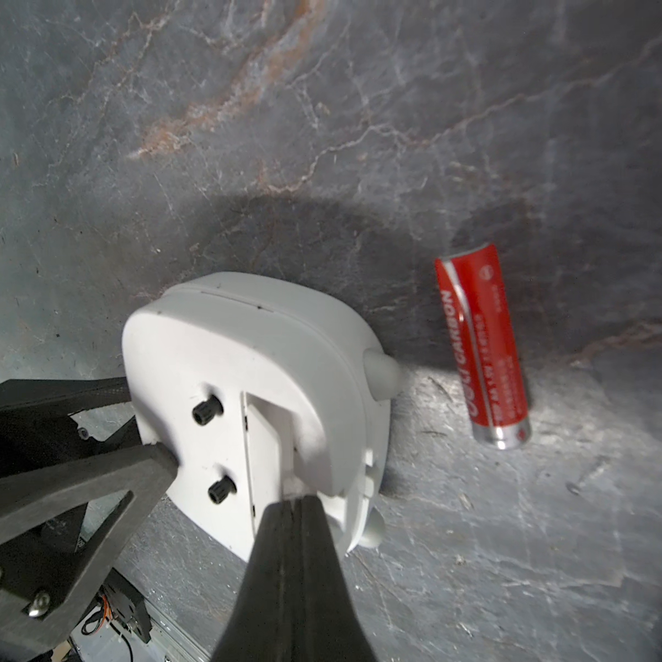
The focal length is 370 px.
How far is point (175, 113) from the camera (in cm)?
13.2
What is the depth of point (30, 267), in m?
0.249
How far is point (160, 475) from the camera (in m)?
0.134
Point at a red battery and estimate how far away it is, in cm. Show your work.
Pixel: (470, 272)
Endpoints: (464, 253), (503, 449)
Size in pixels = sqrt((503 - 464)^2 + (449 - 253)^2) = 200 px
Real size: about 4.7 cm
Depth = focal length * real size / size in pixels = 370 * 4.7 / 200 = 8.7 cm
